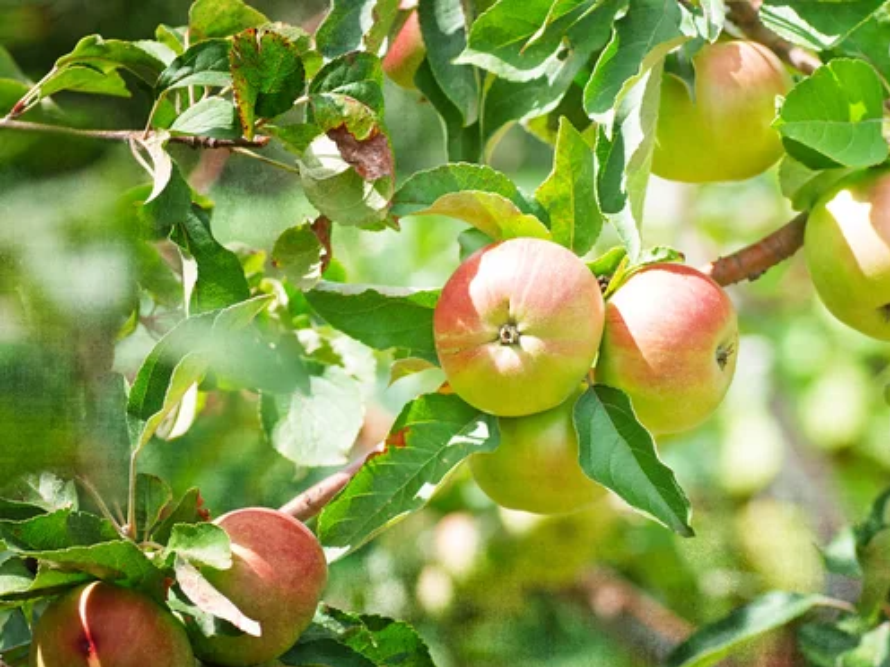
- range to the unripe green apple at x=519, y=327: 76.8 centimeters
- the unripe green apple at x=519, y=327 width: 7.0 centimeters
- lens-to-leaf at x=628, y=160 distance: 79.6 centimeters
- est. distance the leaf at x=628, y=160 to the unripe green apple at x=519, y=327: 8.3 centimeters
